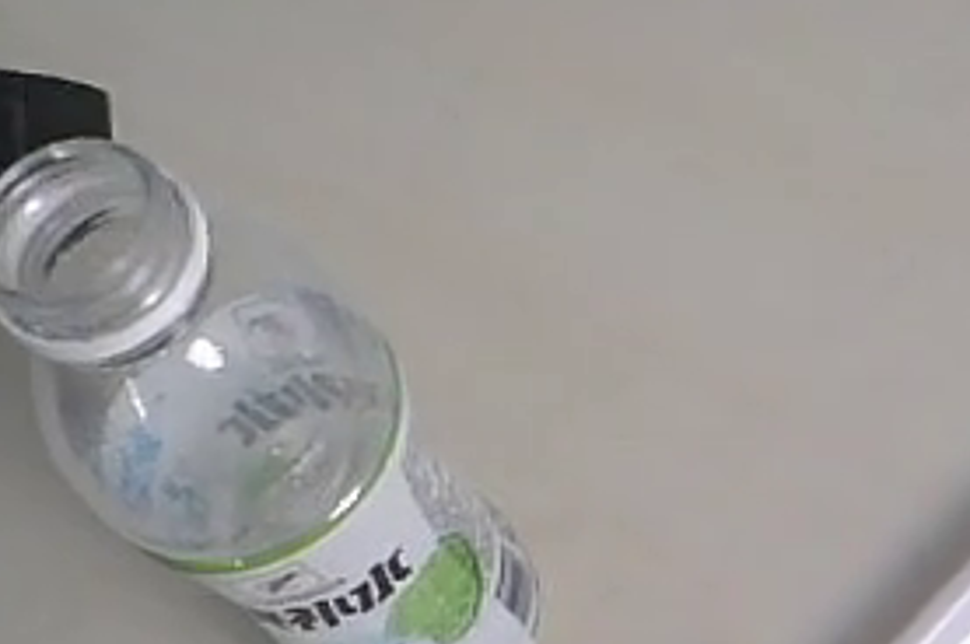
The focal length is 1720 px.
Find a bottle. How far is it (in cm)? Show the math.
Location: (218, 404)
Edges: (148, 551), (360, 318)
Size in pixels = √((360 - 148)² + (551 - 318)²) = 315 px
True size ≈ 6.9 cm
Distance from the camera = focal length × true size / size in pixels = 1720 × 6.9 / 315 = 37.7 cm
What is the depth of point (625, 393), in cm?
53.1
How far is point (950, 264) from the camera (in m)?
0.53
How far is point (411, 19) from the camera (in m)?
0.62
